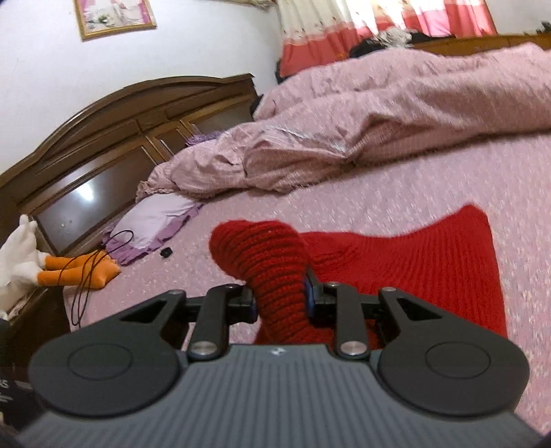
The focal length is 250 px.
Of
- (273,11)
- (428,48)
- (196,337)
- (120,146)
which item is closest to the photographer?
(196,337)

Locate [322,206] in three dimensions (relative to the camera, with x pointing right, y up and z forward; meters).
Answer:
(0.087, 0.010, 0.501)

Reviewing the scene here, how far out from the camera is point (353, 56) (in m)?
1.929

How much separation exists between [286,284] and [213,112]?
165.2cm

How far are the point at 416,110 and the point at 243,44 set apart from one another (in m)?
2.082

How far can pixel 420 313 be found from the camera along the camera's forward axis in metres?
0.071

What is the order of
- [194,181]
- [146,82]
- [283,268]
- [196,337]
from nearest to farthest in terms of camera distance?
[196,337] < [283,268] < [194,181] < [146,82]

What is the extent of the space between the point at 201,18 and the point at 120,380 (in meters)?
2.277

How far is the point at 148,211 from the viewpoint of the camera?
796 mm

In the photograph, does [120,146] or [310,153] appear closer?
[310,153]

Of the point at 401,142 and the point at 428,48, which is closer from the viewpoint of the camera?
the point at 401,142

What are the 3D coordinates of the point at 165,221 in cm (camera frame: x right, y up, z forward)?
(-35.9, -3.1, 75.4)

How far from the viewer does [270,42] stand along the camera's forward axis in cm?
228.7

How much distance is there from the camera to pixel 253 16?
2.110 meters

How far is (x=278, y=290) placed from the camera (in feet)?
0.348

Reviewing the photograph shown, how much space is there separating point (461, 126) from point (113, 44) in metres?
1.688

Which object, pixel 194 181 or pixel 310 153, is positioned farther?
pixel 194 181

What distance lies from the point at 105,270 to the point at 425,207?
0.743m

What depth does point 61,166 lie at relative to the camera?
2.724 feet

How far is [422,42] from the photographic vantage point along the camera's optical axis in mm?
1613

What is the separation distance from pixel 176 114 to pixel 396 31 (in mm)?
2041

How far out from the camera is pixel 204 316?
7.2cm

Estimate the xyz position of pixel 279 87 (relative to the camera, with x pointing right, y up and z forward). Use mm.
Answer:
(4, 618, 1178)
